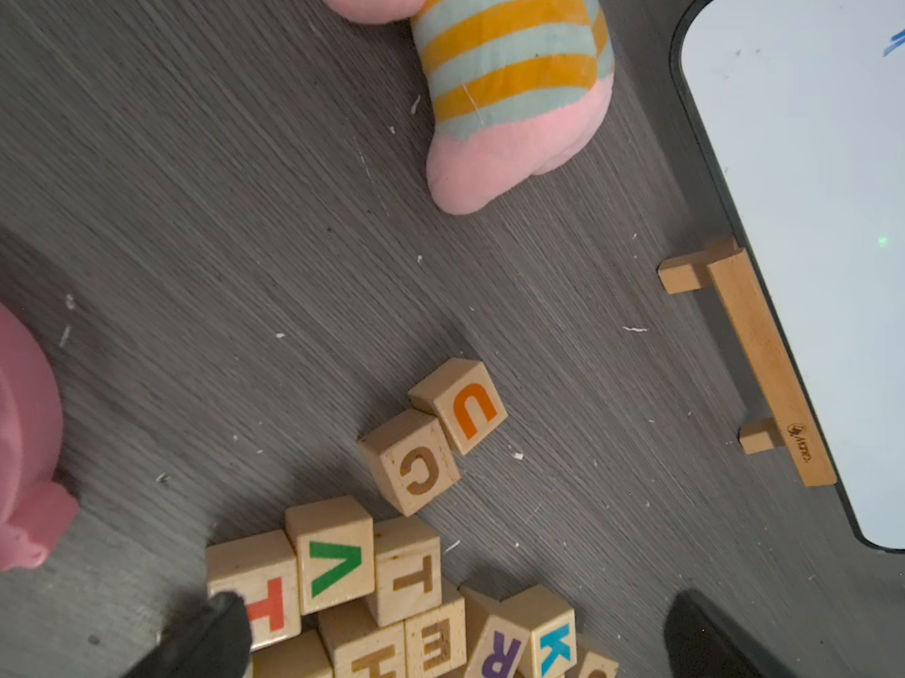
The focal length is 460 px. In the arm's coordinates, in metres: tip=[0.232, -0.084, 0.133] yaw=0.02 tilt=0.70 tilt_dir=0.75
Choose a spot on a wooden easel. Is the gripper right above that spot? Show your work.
Wooden easel: pixel (717, 267)
Going straight down, the gripper lands at: (301, 481)
Offset right in the picture: about 0.223 m
Offset up in the picture: about 0.095 m
Picture right, in the arm's axes = (cos(yaw), sin(yaw)) = (cos(0.02), sin(0.02)) = (1.000, 0.020)
Picture up, in the arm's axes = (-sin(yaw), cos(yaw)) = (-0.020, 1.000)
Move = offset right * picture right + offset up * picture up = 0.223 * (1.000, 0.020) + 0.095 * (-0.020, 1.000) = (0.221, 0.099) m
Target = tip + move = (0.232, -0.084) + (0.221, 0.099) = (0.453, 0.015) m
Length of the move = sqrt(0.221^2 + 0.099^2) = 0.242 m
Lined up (within 0.02 m)? 0.242 >= 0.02, so no
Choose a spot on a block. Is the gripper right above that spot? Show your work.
Block: pixel (330, 530)
Going straight down, the gripper lands at: (301, 481)
Offset right in the picture: about 0.004 m
Offset up in the picture: about -0.011 m
Picture right, in the arm's axes = (cos(yaw), sin(yaw)) = (cos(0.02), sin(0.02)) = (1.000, 0.020)
Picture up, in the arm's axes = (-sin(yaw), cos(yaw)) = (-0.020, 1.000)
Move = offset right * picture right + offset up * picture up = 0.004 * (1.000, 0.020) + (-0.011) * (-0.020, 1.000) = (0.004, -0.011) m
Target = tip + move = (0.232, -0.084) + (0.004, -0.011) = (0.236, -0.095) m
Length of the move = sqrt(0.004^2 + (-0.011)^2) = 0.012 m
Lined up (within 0.02 m)? 0.012 < 0.02, so yes
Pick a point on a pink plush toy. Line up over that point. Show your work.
Pink plush toy: pixel (512, 39)
Going straight down, the gripper lands at: (301, 481)
Offset right in the picture: about 0.057 m
Offset up in the picture: about 0.154 m
Picture right, in the arm's axes = (cos(yaw), sin(yaw)) = (cos(0.02), sin(0.02)) = (1.000, 0.020)
Picture up, in the arm's axes = (-sin(yaw), cos(yaw)) = (-0.020, 1.000)
Move = offset right * picture right + offset up * picture up = 0.057 * (1.000, 0.020) + 0.154 * (-0.020, 1.000) = (0.054, 0.155) m
Target = tip + move = (0.232, -0.084) + (0.054, 0.155) = (0.286, 0.071) m
Length of the move = sqrt(0.054^2 + 0.155^2) = 0.164 m
Already lined up (within 0.02 m)? 0.164 >= 0.02, so no
